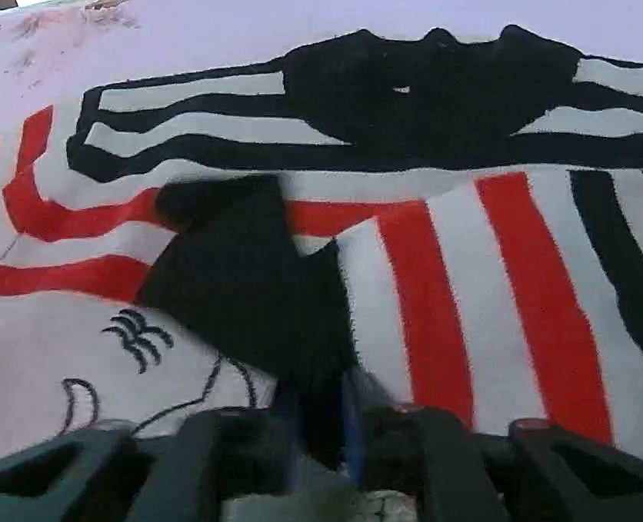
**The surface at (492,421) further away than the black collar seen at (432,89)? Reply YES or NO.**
NO

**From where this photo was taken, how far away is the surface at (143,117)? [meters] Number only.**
0.285

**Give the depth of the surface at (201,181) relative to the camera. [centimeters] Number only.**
23.8

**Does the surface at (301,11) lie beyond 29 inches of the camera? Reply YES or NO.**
NO

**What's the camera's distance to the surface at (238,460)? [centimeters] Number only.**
9.2

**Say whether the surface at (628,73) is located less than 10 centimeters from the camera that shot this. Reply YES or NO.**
NO

